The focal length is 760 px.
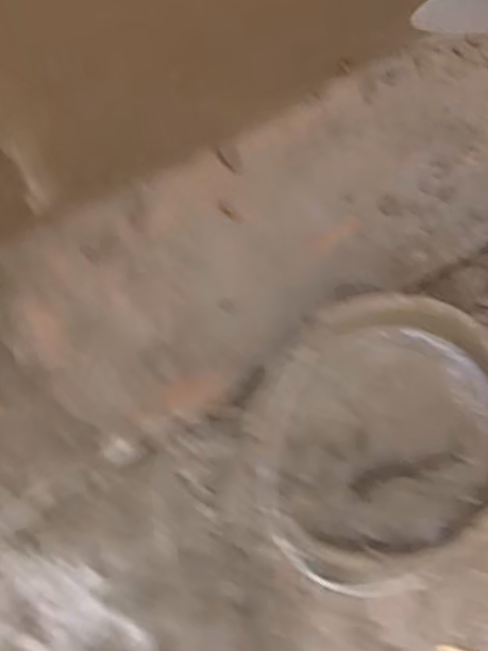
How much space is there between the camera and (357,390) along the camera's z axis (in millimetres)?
969

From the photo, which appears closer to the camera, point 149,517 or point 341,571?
point 341,571

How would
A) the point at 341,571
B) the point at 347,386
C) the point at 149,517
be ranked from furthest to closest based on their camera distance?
the point at 149,517 → the point at 347,386 → the point at 341,571

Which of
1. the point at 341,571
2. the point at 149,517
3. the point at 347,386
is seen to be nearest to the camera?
the point at 341,571

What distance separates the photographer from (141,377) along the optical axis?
3.515ft

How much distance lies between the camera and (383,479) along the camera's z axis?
90.0 centimetres

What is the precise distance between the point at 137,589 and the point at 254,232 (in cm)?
51.0

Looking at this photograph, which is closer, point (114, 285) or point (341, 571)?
point (341, 571)

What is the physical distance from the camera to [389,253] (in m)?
1.09

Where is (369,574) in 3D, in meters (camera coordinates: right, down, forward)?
(0.131, 0.252, 0.811)

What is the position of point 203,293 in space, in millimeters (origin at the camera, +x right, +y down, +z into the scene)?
(-57, -50, 1117)

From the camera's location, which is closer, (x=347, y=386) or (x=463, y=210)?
(x=347, y=386)

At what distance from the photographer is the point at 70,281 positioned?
112.5 cm

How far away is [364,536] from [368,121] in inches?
24.97

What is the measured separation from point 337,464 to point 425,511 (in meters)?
0.11

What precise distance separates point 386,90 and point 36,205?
1.863 ft

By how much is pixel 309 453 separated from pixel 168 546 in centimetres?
26.6

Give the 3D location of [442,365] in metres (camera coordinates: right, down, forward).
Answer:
(0.249, 0.048, 0.943)

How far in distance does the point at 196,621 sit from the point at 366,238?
1.822ft

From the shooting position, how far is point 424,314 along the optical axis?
0.92 meters

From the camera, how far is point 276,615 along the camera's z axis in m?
1.02

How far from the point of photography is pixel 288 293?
1.12 m

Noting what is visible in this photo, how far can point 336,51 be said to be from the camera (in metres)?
1.13
